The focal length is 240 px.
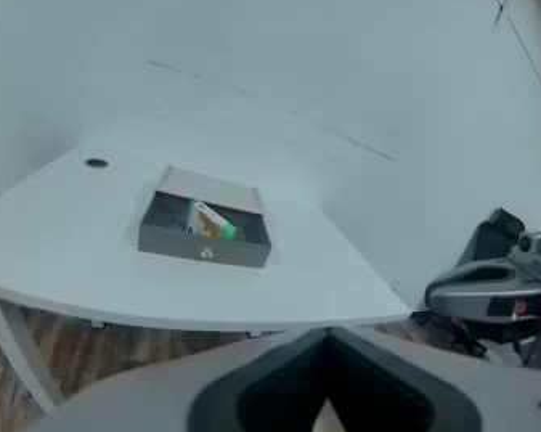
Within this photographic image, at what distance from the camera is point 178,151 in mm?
768

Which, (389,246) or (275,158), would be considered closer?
(275,158)

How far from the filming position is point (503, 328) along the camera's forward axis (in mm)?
154

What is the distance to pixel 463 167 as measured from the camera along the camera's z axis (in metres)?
1.011

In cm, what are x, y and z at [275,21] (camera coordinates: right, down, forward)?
(-1.0, -58.9, 62.5)

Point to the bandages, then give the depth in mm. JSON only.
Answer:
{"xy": [212, 222], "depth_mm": 438}

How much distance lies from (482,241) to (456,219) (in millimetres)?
390

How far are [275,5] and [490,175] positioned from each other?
1.464m

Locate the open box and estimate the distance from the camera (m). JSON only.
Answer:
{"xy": [174, 238], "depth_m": 0.392}

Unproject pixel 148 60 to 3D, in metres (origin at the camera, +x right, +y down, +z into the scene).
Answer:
(-0.373, -0.444, 0.625)

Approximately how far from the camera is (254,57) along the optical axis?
669mm

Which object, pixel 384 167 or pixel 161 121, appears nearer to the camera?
pixel 161 121

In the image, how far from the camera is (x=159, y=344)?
0.982 meters

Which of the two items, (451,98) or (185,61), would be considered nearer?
(185,61)

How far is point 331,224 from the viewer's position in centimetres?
80.7

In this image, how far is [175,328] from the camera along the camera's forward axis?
30.8 cm

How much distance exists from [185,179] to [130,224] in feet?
0.551

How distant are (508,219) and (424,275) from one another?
766 millimetres

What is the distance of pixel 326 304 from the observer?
0.415 m
